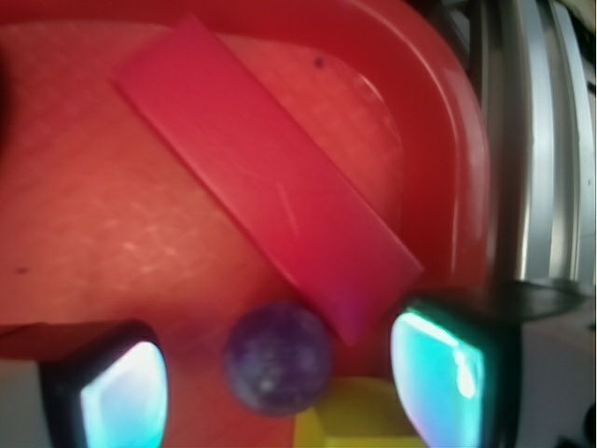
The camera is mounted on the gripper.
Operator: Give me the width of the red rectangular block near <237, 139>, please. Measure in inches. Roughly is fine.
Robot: 1 inch.
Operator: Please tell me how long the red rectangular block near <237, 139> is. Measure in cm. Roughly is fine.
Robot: 9 centimetres.
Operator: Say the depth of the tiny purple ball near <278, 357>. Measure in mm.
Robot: 65 millimetres.
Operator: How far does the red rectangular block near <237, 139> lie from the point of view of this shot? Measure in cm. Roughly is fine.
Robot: 8 centimetres.
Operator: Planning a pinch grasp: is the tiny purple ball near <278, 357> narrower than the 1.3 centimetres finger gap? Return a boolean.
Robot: False
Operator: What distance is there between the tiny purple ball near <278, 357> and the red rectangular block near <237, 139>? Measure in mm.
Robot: 52 millimetres.
